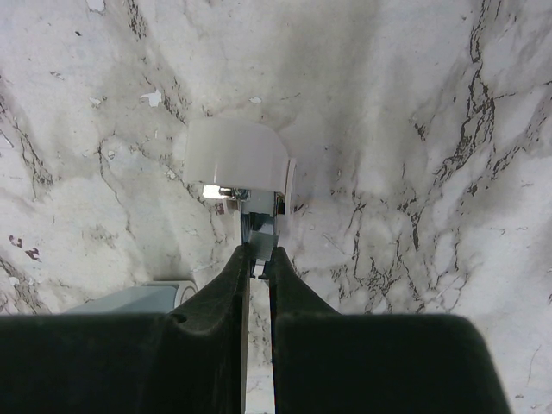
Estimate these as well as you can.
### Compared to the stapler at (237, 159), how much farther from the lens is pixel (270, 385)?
Around 12.6 cm.

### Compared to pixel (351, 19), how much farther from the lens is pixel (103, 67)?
Around 2.1 cm.

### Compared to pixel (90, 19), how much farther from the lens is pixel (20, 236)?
Around 6.5 cm.

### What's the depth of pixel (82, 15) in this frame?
Around 13.0 cm.

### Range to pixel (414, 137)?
Around 13.7 cm.

